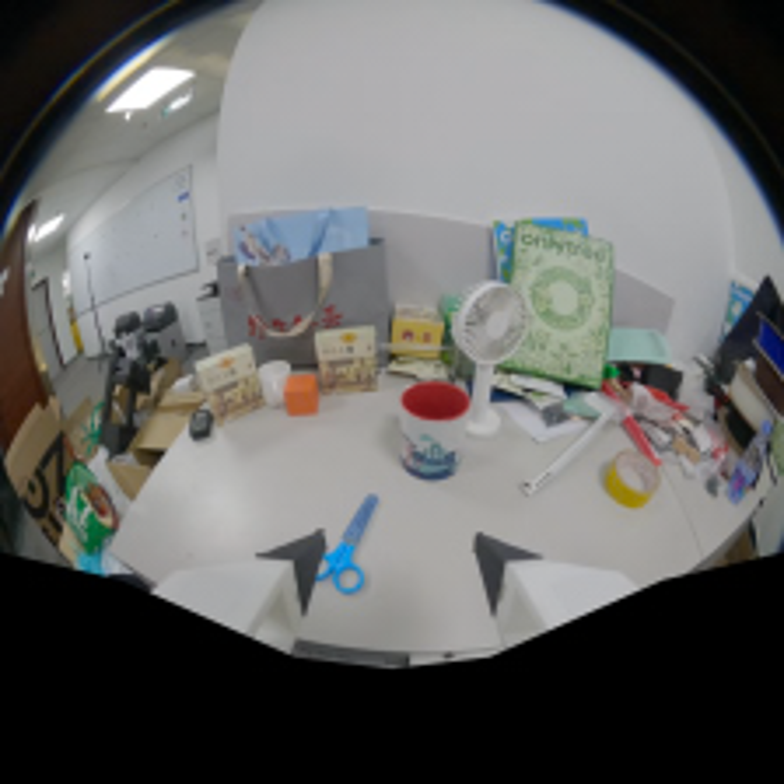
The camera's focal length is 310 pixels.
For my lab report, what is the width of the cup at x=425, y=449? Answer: 6.5 cm
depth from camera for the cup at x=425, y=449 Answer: 33.6 cm
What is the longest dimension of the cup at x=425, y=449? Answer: 11.7 cm
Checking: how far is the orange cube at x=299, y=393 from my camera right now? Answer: 46.0 cm
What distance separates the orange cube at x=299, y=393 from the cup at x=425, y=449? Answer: 22.8 cm
